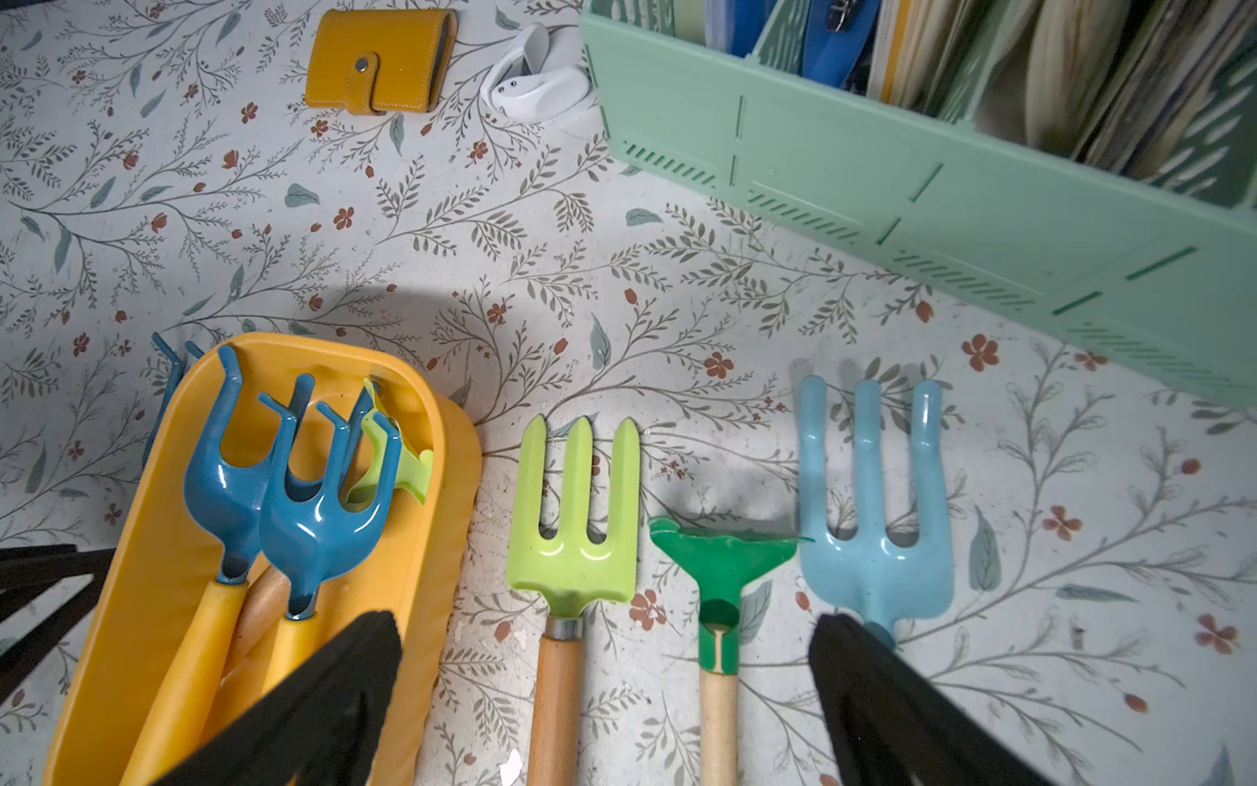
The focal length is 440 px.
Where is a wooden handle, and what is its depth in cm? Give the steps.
Pixel: (560, 661)
Edges: (533, 710), (580, 714)
Size in pixels = √((580 - 533)² + (714 - 710)²) = 47 px
Actual size ≈ 2.3 cm
Distance = focal length × actual size / size in pixels = 440 × 2.3 / 47 = 21.5 cm
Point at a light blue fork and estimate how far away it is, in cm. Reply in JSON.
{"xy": [871, 577], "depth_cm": 21.1}
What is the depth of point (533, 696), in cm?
23.5
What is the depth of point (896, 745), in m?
0.071
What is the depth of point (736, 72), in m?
0.184
